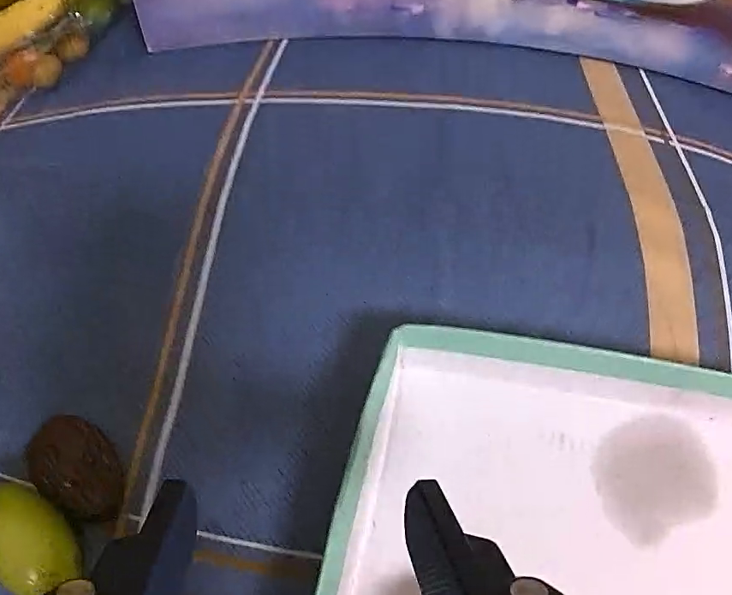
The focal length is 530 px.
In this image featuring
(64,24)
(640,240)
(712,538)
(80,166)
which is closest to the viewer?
(712,538)

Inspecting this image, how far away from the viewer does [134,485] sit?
0.18 m

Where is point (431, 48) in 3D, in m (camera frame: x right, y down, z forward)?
(0.044, -0.155, 0.300)

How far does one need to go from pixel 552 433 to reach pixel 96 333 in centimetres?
19.3

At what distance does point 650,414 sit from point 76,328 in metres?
0.25

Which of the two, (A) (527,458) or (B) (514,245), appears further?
(B) (514,245)

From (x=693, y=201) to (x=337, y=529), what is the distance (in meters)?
0.23

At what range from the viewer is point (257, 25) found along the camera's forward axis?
1.007ft

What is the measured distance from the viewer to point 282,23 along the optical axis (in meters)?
0.30

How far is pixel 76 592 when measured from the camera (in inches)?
2.54

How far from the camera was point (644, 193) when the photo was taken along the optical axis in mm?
231

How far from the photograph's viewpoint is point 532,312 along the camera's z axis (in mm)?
202

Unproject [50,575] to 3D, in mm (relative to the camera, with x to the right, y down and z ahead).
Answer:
(-106, 94, 137)

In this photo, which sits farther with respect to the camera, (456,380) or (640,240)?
(640,240)

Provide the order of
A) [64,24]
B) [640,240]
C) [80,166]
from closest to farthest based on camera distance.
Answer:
[640,240] < [80,166] < [64,24]

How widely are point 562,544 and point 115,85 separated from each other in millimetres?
360

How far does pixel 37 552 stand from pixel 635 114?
356 mm

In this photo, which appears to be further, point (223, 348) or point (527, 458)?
point (223, 348)

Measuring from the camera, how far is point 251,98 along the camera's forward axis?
0.28 m

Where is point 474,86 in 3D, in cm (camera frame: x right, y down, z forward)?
(6.4, -11.9, 27.7)

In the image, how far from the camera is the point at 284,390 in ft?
0.64

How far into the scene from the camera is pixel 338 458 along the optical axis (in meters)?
0.18

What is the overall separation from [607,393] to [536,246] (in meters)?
0.07
